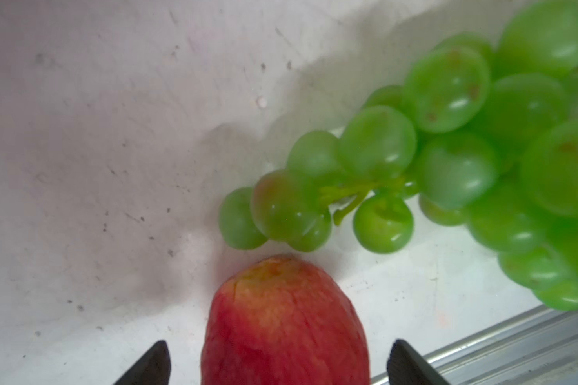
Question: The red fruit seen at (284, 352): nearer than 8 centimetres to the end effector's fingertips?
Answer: yes

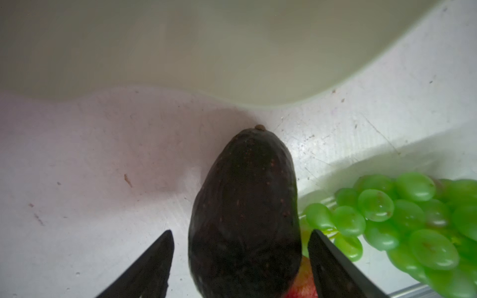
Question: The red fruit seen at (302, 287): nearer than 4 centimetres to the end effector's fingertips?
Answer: no

